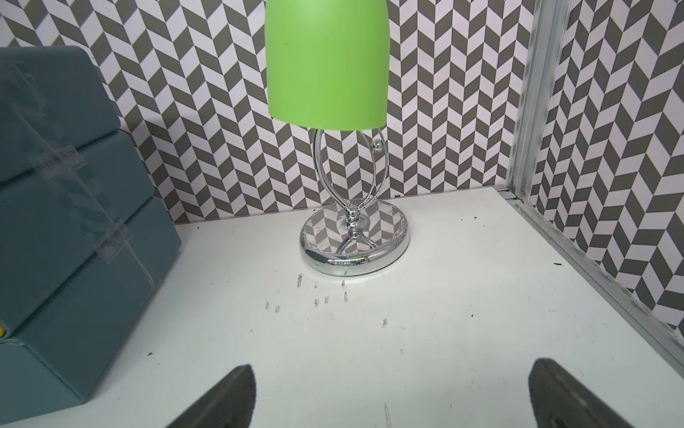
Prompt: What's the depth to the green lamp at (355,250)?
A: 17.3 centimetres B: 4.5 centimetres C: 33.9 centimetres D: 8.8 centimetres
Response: C

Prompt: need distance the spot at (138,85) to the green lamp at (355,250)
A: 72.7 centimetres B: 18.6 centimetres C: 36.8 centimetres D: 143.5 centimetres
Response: C

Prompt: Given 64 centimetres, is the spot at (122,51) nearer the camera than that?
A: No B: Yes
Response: B

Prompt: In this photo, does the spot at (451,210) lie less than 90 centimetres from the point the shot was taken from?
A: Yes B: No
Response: A

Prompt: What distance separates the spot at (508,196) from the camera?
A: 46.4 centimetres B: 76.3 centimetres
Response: A

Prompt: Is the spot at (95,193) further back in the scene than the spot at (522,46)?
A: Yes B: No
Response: B

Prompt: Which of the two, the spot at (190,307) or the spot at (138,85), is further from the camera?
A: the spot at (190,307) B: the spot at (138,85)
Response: B

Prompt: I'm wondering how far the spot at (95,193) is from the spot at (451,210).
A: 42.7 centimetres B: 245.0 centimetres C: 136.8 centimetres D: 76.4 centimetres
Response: A

